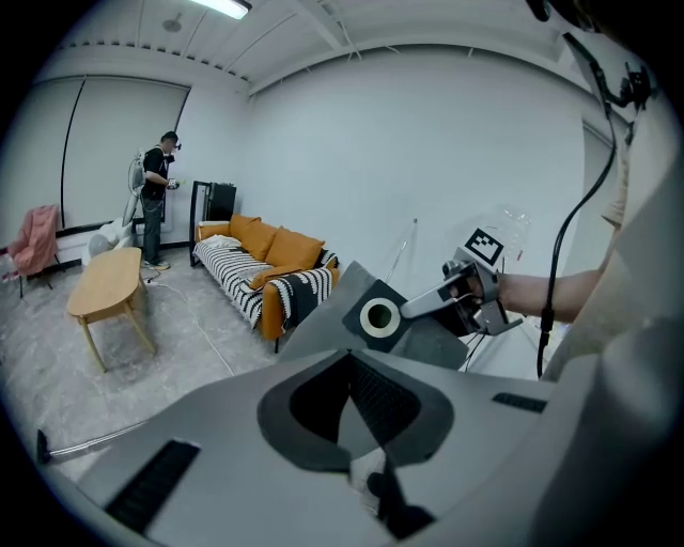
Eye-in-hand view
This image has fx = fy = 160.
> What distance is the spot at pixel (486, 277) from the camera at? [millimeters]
178 millimeters
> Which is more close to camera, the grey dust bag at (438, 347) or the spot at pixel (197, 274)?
the grey dust bag at (438, 347)
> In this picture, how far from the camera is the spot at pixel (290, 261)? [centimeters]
126.9 centimeters
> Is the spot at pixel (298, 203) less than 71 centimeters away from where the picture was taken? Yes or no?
no
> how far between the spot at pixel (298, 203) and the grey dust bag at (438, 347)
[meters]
1.675 meters
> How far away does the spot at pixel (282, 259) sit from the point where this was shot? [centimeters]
130.3 centimeters
